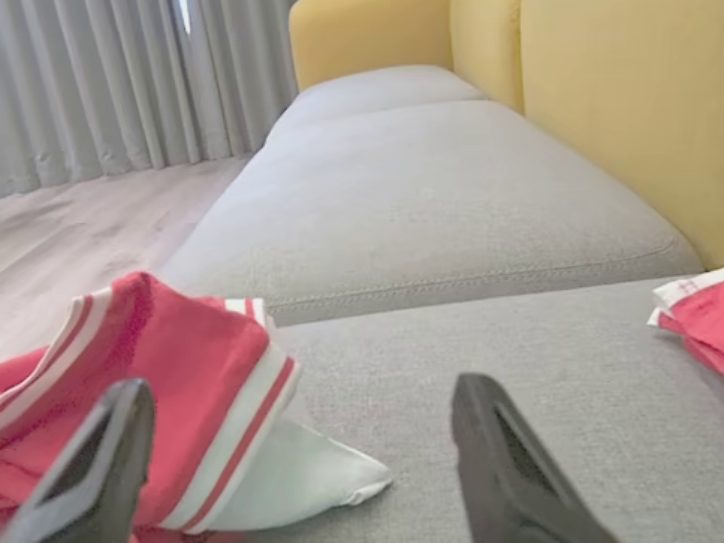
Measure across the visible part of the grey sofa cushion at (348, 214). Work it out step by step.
Real size ≈ 50.0 cm
Edge pixels: (190, 235), (614, 181)
Size in pixels = √((614 - 190)² + (235 - 181)²) = 427 px
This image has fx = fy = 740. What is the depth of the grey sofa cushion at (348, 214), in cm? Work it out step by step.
Depth = focal length × real size / size in pixels = 740 × 50.0 / 427 = 86.7 cm
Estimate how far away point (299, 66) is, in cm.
286.0
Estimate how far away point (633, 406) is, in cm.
33.8
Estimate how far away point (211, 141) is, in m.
3.836
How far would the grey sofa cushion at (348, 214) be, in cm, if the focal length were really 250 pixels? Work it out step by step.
Depth = focal length × real size / size in pixels = 250 × 50.0 / 427 = 29.3 cm
